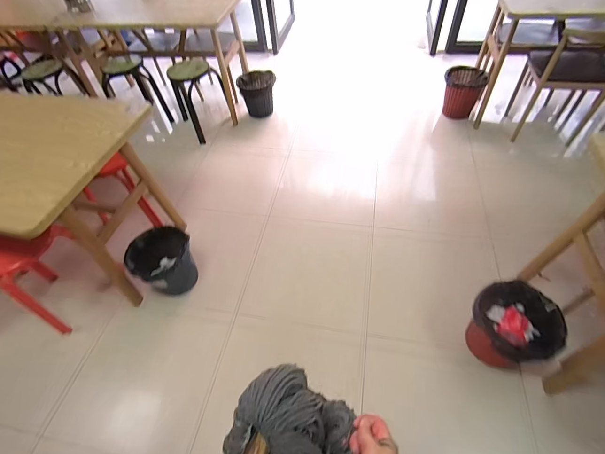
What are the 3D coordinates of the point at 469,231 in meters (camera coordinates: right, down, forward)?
(0.819, 0.024, 1.548)

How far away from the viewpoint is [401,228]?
1622mm

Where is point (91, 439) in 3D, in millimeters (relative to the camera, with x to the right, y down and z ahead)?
(-779, 784, 1164)

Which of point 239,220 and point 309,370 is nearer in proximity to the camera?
point 309,370

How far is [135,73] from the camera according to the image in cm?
238.3

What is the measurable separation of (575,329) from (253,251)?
1.34 m

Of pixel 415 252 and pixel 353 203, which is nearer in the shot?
pixel 415 252

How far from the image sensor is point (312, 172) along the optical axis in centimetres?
194.9

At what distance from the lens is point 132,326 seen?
1.40m

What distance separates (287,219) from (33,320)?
1.25m

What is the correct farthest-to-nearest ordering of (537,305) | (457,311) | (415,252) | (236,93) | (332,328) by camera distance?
(236,93), (415,252), (332,328), (457,311), (537,305)

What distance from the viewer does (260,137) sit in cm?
217.7

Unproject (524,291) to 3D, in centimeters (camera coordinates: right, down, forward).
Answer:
(76.3, 22.0, 108.1)

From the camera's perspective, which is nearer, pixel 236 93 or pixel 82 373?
pixel 82 373

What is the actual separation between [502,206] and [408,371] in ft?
2.95

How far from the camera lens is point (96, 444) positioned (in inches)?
45.48

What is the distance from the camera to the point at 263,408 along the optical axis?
0.39 meters

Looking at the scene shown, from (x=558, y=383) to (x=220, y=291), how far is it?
132.1cm

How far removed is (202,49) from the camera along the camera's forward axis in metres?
2.32

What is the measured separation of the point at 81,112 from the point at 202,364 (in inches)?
44.38

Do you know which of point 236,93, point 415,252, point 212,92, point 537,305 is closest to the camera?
point 537,305

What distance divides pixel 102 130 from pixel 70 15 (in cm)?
115.5

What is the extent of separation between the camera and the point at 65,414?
120.5cm
